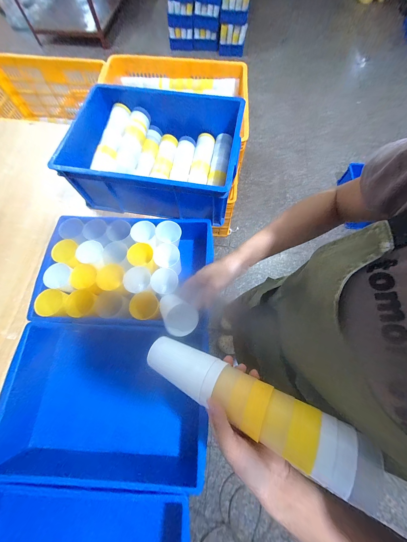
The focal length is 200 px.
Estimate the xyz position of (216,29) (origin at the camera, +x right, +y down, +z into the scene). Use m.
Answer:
(0.121, -2.260, 1.869)

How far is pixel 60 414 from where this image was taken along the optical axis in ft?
1.408

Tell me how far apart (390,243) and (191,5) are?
272.2 cm

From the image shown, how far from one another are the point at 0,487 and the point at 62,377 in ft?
0.558

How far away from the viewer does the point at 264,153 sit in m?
1.710

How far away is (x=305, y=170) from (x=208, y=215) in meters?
1.459

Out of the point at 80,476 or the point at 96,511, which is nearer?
the point at 80,476

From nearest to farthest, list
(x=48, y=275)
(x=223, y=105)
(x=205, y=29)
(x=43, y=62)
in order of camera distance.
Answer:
(x=48, y=275) < (x=223, y=105) < (x=43, y=62) < (x=205, y=29)

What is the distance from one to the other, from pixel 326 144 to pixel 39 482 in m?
2.344

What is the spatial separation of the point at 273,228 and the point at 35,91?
1.442 m

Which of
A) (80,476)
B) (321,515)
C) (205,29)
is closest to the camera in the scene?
(321,515)

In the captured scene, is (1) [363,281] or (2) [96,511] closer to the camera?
(1) [363,281]

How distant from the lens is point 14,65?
91.6cm

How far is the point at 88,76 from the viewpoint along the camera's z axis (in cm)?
93.0

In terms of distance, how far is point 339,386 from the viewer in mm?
212

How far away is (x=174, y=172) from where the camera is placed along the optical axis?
642mm

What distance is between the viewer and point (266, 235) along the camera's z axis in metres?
0.357

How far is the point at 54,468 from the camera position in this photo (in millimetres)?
367

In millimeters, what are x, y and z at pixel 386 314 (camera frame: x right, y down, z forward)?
(178, 42, 195)

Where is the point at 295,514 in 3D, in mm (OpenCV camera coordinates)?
(99, 263, 216)

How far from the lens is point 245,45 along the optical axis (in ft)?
6.414

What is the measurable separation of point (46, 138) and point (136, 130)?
396 millimetres

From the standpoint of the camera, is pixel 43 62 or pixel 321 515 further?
pixel 43 62
